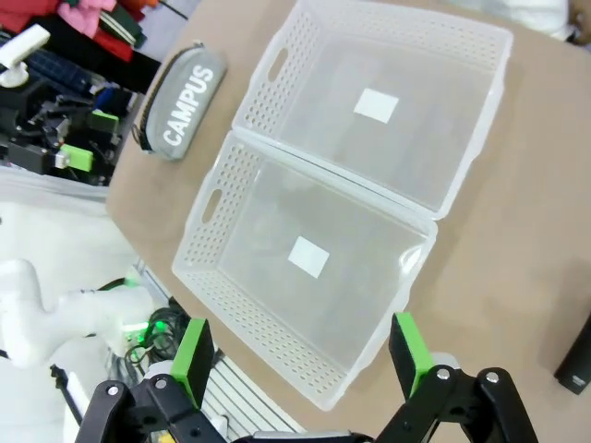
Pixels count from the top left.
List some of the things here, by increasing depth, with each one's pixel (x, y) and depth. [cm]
white plastic basket: [398, 102], 37.5 cm
white plastic basket: [310, 267], 41.4 cm
red cloth: [122, 50], 134.7 cm

